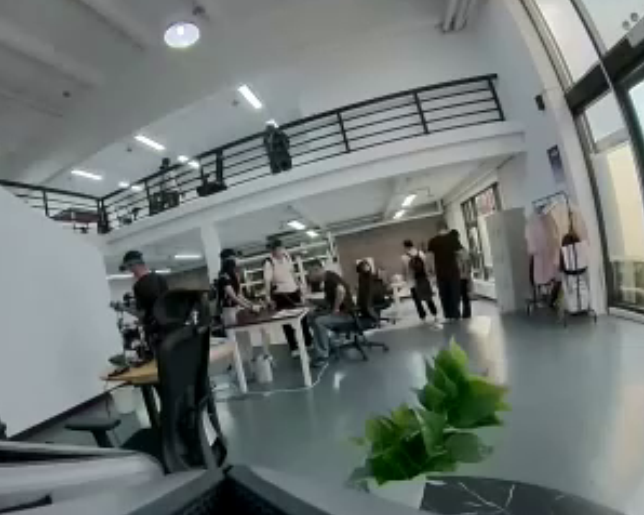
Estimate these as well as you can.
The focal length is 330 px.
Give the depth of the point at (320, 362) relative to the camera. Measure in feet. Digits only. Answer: 12.2
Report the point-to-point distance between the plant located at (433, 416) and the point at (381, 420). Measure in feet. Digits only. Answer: 0.4
